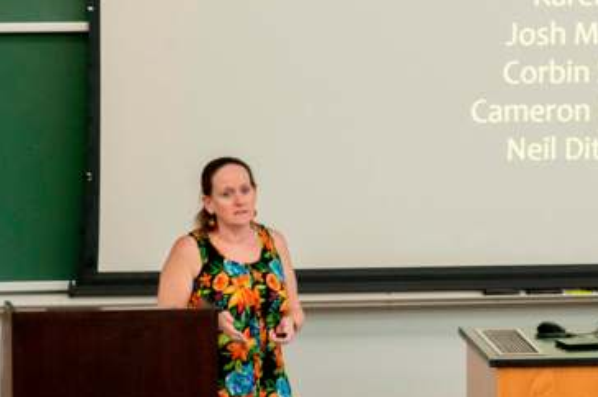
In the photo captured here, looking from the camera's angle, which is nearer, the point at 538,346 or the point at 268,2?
the point at 538,346

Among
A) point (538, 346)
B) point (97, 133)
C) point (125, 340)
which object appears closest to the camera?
point (125, 340)

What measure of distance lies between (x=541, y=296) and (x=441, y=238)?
17.7 inches

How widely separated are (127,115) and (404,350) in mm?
1452

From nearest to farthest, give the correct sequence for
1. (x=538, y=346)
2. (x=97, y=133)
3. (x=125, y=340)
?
(x=125, y=340)
(x=538, y=346)
(x=97, y=133)

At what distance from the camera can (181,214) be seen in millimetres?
11047

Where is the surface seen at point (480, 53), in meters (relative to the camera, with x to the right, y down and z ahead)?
(0.70, -0.56, 11.18)

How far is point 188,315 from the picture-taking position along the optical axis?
776cm

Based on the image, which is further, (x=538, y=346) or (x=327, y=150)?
(x=327, y=150)

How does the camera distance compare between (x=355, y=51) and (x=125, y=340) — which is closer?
(x=125, y=340)

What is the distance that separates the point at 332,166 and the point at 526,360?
249 cm

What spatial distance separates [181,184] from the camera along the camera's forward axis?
11057 mm

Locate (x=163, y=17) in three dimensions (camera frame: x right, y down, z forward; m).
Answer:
(-0.52, -0.69, 11.03)

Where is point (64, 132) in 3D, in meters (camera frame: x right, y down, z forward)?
(-0.90, -0.26, 11.10)

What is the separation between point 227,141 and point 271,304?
2.06 metres

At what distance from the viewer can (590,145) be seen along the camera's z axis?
11212 mm

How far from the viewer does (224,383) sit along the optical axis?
29.5 ft

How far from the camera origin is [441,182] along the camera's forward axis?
440 inches

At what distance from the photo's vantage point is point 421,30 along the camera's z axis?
11148 mm

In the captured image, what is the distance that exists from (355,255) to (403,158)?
0.42 metres

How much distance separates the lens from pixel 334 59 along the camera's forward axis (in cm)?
1113

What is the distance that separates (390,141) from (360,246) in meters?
0.42

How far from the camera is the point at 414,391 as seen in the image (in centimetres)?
1141
